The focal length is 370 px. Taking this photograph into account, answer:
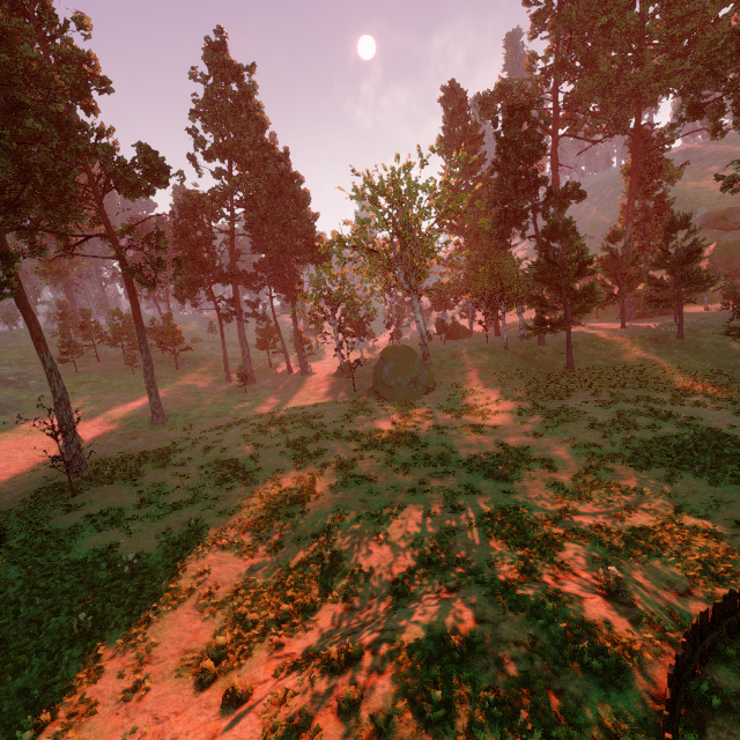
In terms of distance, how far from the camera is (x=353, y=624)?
35.0ft

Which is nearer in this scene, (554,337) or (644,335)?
(644,335)

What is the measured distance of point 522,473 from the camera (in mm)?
19531

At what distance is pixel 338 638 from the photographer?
10055 millimetres

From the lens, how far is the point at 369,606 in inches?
454

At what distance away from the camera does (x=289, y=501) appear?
741 inches

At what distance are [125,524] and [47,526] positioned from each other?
440cm

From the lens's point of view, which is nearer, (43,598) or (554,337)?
(43,598)

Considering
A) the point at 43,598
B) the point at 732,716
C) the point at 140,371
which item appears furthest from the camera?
the point at 140,371

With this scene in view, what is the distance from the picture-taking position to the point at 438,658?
27.4 ft

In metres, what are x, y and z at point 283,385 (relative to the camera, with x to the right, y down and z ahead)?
(-11.71, 2.12, 50.28)

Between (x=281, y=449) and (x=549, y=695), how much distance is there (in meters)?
21.3

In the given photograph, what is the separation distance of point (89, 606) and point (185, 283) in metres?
39.8

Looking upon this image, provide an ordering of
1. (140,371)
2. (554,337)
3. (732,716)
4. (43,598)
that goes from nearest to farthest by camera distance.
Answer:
1. (732,716)
2. (43,598)
3. (554,337)
4. (140,371)

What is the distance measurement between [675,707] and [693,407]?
2370 cm

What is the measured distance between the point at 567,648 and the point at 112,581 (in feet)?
51.7

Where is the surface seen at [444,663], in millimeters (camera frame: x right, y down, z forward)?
(1677, 6591, 8320)

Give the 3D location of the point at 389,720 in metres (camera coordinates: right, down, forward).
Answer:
(0.37, 6.78, 7.14)

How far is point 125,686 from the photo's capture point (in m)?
9.94

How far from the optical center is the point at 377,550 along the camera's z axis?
14.4 meters

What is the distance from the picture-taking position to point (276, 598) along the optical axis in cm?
1257

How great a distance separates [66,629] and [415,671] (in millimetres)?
12081

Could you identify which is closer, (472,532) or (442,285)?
(472,532)
